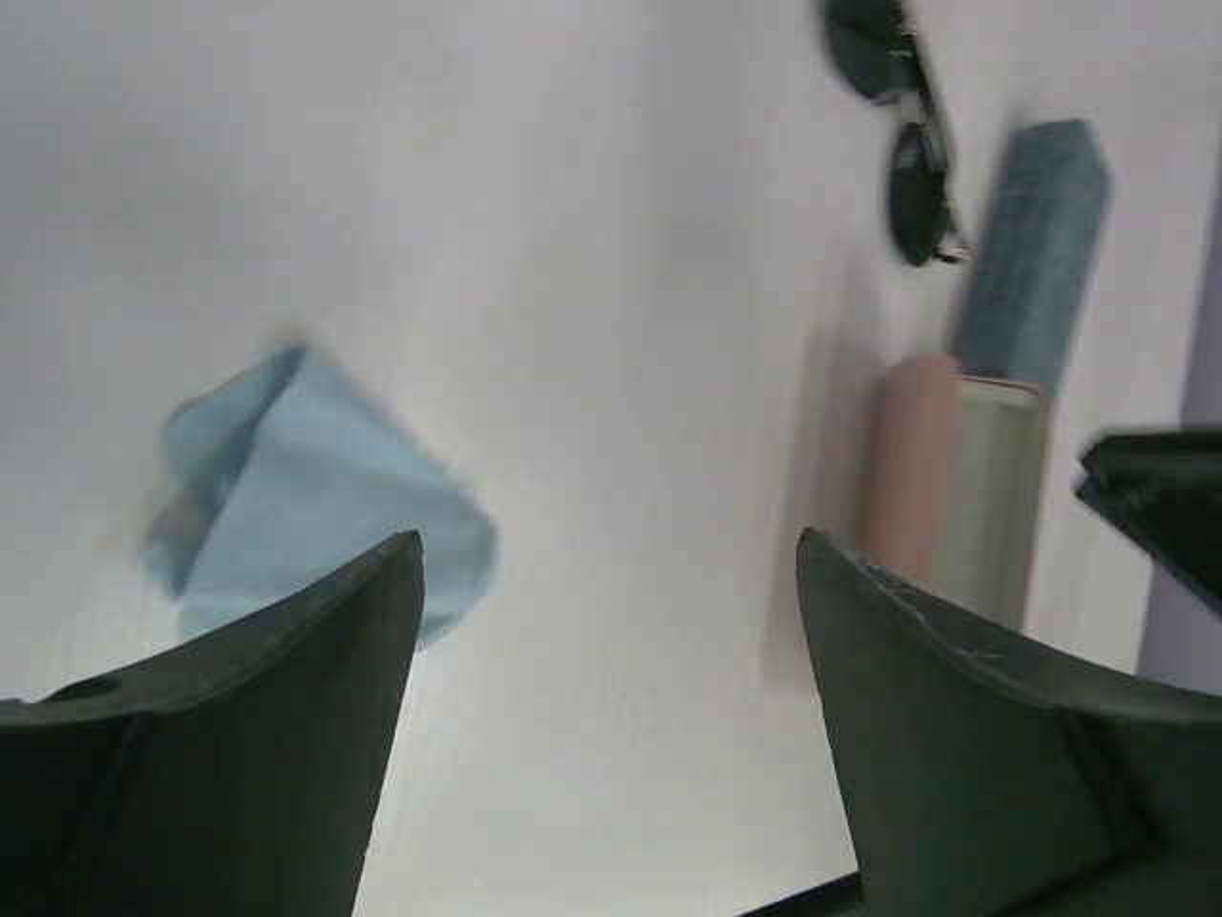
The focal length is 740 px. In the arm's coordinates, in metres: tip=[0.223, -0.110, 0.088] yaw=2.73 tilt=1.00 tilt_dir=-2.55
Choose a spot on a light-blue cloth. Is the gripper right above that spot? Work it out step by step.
Light-blue cloth: pixel (298, 472)
Where the gripper would land: (433, 507)
Gap right in the picture ≈ -0.036 m
Gap up in the picture ≈ 0.012 m
Picture right, in the arm's axes = (cos(yaw), sin(yaw)) = (cos(2.73), sin(2.73)) = (-0.916, 0.400)
Picture up, in the arm's axes = (-sin(yaw), cos(yaw)) = (-0.400, -0.916)
Move = gap right * picture right + gap up * picture up = -0.036 * (-0.916, 0.400) + 0.012 * (-0.400, -0.916) = (0.028, -0.025) m
Target = tip + move = (0.223, -0.110) + (0.028, -0.025) = (0.251, -0.135) m
Distance to move = sqrt(0.028^2 + (-0.025)^2) = 0.038 m
Lined up (within 0.02 m)? 0.038 >= 0.02, so no
